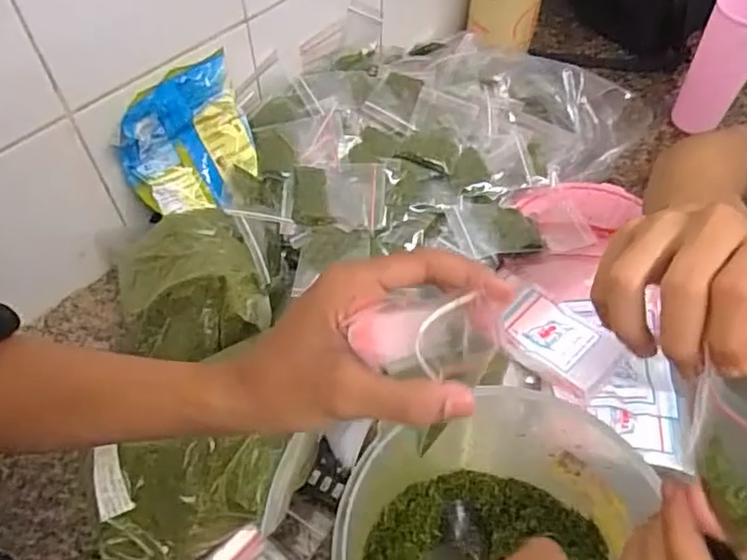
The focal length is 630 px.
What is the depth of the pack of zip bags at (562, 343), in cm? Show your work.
Endpoints: (506, 307), (612, 373)
Actual size: about 12.3 cm
Size in pixels = sqrt((612 - 506)^2 + (373 - 307)^2) = 125 px
Distance = focal length * actual size / size in pixels = 630 * 12.3 / 125 = 62.0 cm
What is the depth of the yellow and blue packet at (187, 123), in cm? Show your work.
Endpoints: (173, 69), (221, 206)
Actual size: about 14.8 cm
Size in pixels = sqrt((221 - 173)^2 + (206 - 69)^2) = 145 px
Distance = focal length * actual size / size in pixels = 630 * 14.8 / 145 = 64.3 cm
